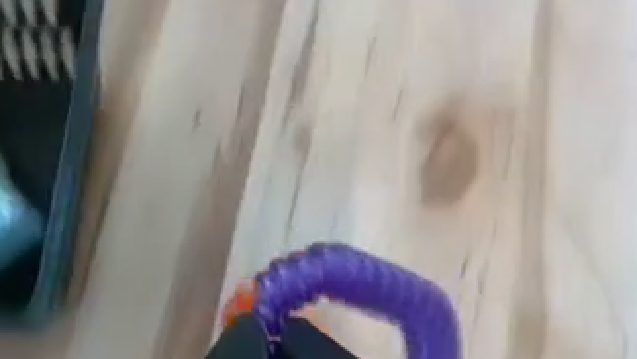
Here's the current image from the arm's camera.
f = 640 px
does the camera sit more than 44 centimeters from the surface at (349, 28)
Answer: no
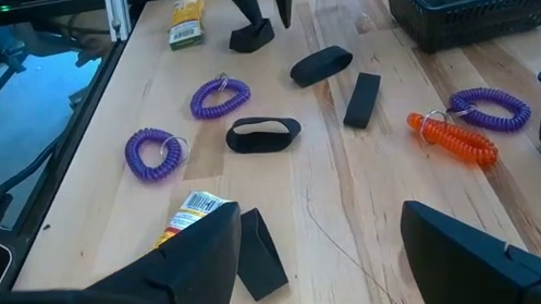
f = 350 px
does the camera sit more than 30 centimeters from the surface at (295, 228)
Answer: no
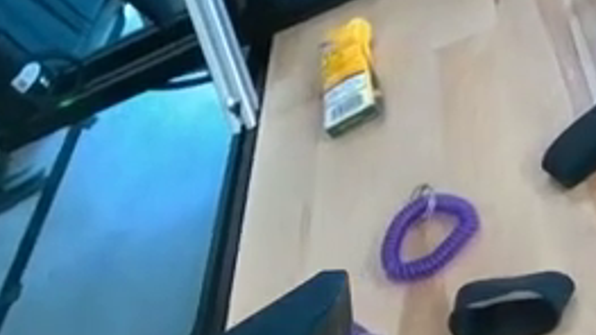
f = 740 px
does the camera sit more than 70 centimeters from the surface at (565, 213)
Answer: no
